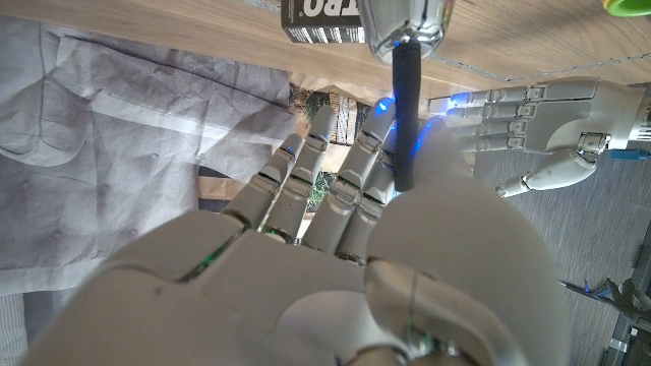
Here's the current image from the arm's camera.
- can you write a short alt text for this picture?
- a close-up from a robot's wrist showing its grey fingers near a table edge, with a second mechanical hand reaching in from the right.
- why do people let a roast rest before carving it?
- so it stays juicy
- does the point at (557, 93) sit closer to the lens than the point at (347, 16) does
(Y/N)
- N
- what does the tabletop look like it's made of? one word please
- wood
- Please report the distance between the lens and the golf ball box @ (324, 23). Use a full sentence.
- The distance between the lens and the golf ball box @ (324, 23) is 24.2 cm.
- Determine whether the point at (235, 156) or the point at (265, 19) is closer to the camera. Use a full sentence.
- Between the point at (235, 156) and the point at (265, 19), the lens is nearest to the point at (265, 19).
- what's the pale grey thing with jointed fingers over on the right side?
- it's a robot hand.
